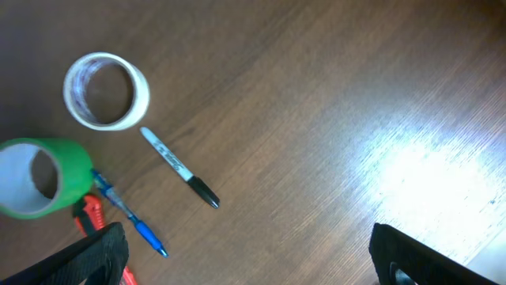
Up or down relative to the camera picture to get the arm pointing at the white tape seen at x=93, y=60?
=> up
Which way is the white tape seen at x=93, y=60, left or right of the gripper jaws?
=> left
The white tape seen at x=93, y=60 — how far ahead of the fingertips along the approach axis? Give it in millimetres. Roughly is fine.
=> approx. 242 millimeters
